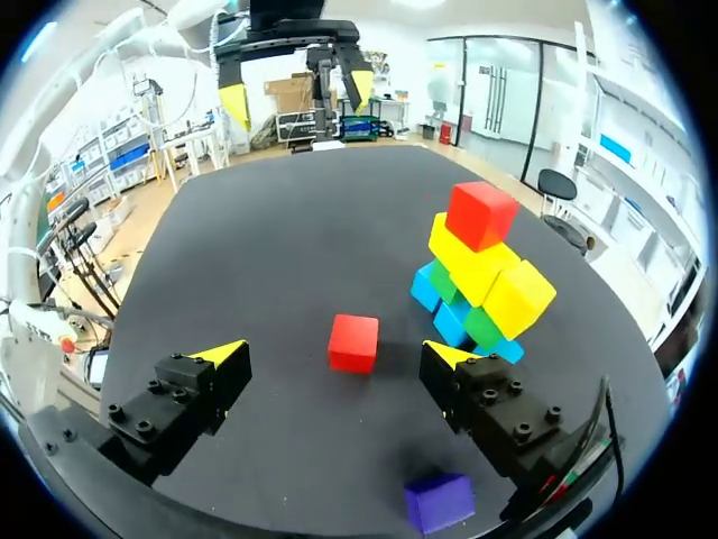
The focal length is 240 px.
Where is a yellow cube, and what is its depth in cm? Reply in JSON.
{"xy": [519, 297], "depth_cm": 9.6}
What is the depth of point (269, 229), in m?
0.295
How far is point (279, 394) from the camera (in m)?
0.143
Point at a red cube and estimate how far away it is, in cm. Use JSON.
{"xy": [355, 334], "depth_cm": 15.0}
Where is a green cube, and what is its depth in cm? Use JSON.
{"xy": [479, 326], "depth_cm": 13.3}
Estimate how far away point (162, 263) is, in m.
0.247
